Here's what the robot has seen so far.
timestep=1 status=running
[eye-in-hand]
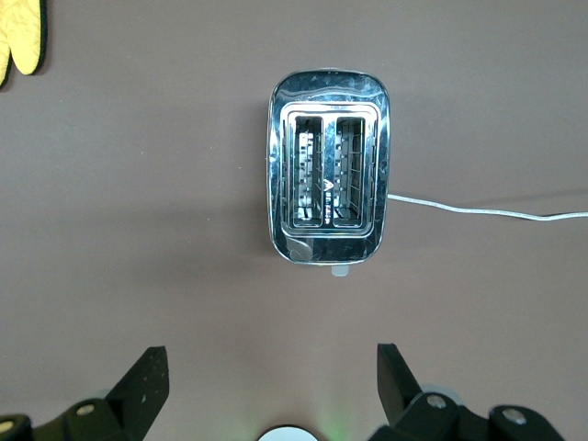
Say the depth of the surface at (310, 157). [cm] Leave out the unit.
50.3
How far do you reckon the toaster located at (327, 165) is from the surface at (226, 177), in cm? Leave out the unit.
24.6
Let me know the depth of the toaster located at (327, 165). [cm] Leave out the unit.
44.7
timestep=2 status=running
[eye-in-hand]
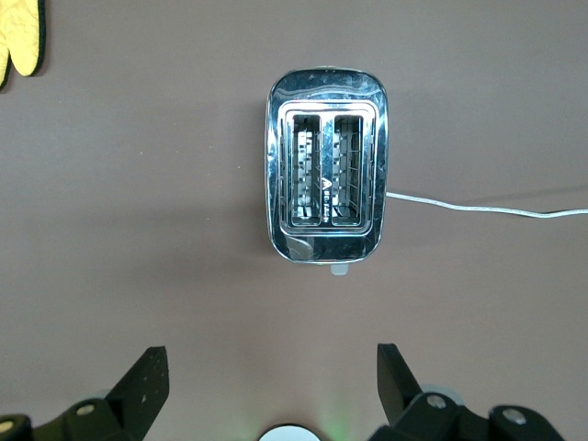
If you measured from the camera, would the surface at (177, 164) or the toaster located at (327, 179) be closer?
toaster located at (327, 179)
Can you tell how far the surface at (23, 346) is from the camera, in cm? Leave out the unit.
69.4
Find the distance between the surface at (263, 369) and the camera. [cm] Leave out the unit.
70.5
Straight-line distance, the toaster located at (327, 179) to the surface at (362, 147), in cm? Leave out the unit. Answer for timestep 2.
6.0
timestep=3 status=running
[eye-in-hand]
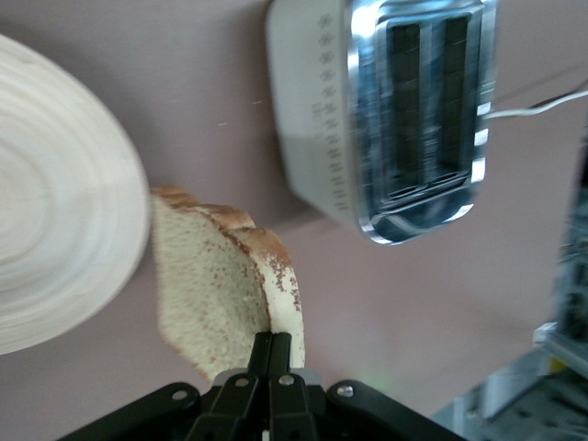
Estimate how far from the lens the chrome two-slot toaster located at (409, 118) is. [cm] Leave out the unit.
31.0
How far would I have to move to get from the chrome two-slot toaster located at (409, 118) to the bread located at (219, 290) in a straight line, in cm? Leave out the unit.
22.4
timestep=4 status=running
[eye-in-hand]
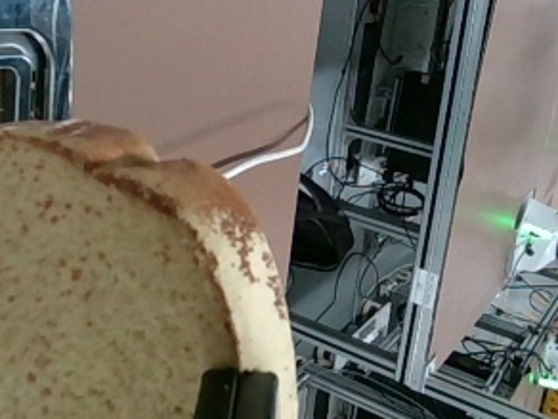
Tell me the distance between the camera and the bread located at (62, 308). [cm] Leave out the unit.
18.2
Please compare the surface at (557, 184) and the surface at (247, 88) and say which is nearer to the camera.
surface at (247, 88)
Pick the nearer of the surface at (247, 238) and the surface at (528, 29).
surface at (247, 238)
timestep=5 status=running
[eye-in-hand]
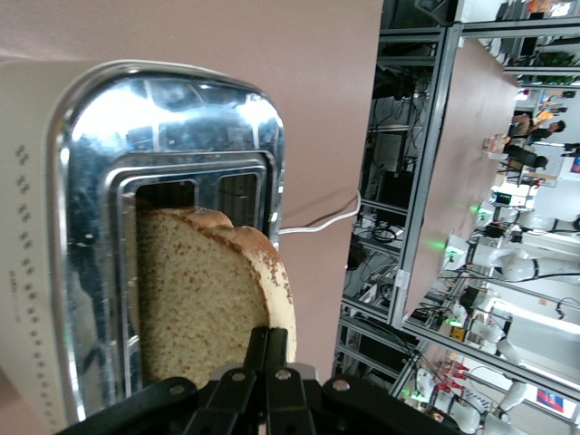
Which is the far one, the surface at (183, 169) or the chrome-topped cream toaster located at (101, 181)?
surface at (183, 169)
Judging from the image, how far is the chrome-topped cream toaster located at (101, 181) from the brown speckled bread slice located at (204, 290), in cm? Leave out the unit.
6.7
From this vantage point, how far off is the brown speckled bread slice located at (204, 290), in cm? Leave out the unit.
17.1
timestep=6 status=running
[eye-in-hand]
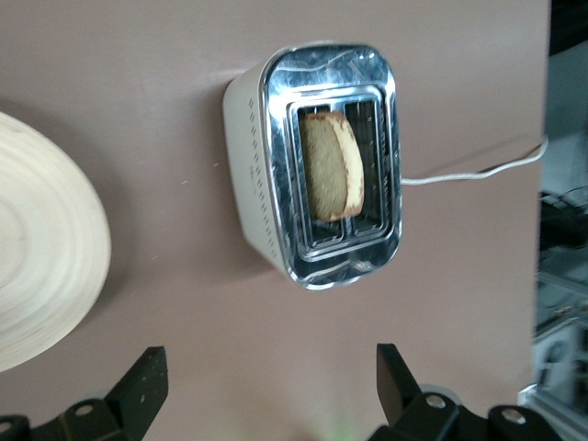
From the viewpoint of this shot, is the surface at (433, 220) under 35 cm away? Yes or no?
No.
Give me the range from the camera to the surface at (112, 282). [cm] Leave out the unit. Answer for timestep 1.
66.7
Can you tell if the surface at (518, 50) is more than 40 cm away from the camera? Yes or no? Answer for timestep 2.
Yes.
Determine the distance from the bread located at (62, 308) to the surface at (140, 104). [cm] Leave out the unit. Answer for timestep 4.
44.5
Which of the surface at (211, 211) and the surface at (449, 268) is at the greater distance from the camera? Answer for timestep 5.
surface at (449, 268)
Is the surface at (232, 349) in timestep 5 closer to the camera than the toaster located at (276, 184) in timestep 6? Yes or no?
Yes.
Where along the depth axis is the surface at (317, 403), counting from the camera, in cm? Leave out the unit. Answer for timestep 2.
71.9
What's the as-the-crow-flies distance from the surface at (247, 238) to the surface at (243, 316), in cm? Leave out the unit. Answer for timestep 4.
1.7
